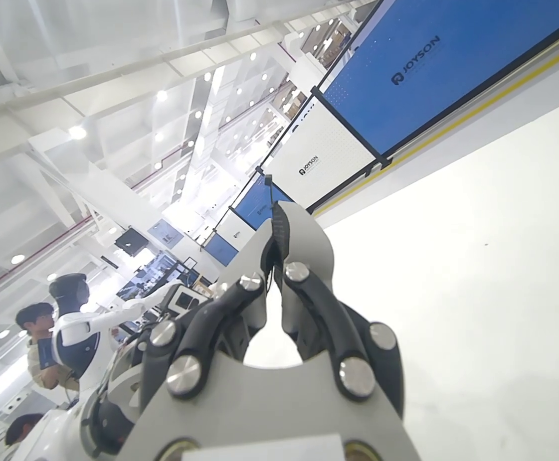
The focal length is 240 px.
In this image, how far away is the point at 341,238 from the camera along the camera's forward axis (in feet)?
1.859

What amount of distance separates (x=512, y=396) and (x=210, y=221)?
7754 mm

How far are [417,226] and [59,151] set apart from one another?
253.59 inches

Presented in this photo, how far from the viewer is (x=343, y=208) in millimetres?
2539

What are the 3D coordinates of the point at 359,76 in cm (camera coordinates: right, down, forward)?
(74.7, -142.2, 199.3)

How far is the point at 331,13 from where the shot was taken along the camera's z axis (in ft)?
28.303

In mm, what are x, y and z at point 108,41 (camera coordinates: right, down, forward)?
(-3840, -4279, 4816)

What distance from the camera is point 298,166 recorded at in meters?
2.992

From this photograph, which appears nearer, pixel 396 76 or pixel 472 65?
pixel 472 65

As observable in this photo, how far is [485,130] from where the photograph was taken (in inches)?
55.68

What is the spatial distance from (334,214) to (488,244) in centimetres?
241.3

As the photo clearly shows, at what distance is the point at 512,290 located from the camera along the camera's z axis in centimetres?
20.4

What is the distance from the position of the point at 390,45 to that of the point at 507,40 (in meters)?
0.729

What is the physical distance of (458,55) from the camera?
1599mm

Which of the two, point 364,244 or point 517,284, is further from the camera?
point 364,244

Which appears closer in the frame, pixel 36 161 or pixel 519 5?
pixel 519 5

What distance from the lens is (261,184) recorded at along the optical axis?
351.1cm
